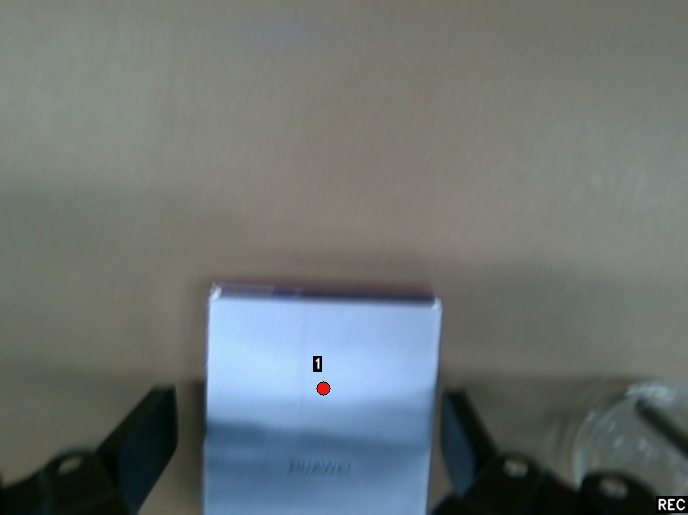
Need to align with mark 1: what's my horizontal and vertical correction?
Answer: right by 0.2 in and up by 0.5 in
